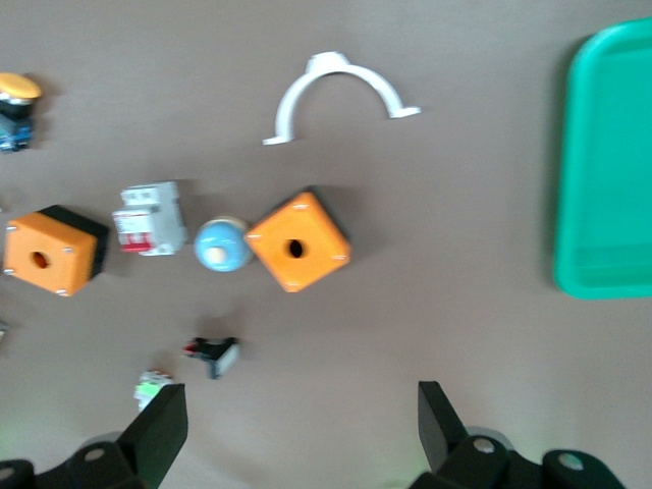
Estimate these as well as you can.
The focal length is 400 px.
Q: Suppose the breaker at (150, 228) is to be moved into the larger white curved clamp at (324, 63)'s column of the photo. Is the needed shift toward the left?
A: no
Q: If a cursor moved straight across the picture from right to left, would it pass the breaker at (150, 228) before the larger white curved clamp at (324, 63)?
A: no
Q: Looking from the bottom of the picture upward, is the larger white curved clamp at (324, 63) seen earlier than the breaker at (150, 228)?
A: no
